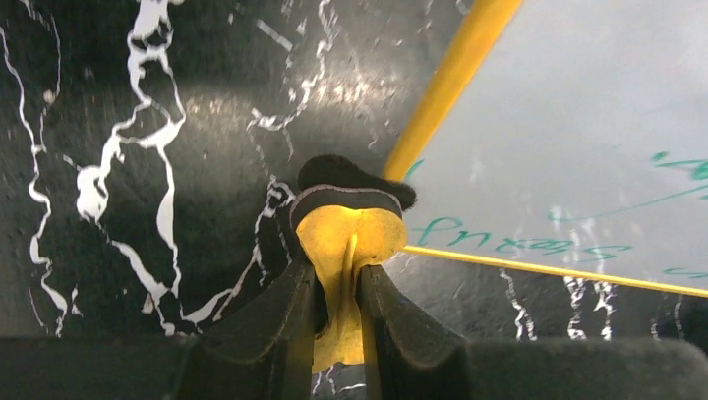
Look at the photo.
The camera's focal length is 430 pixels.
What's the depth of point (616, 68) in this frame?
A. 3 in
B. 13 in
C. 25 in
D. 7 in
A
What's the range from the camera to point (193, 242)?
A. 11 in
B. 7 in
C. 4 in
B
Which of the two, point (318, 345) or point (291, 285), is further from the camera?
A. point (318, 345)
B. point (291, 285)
A
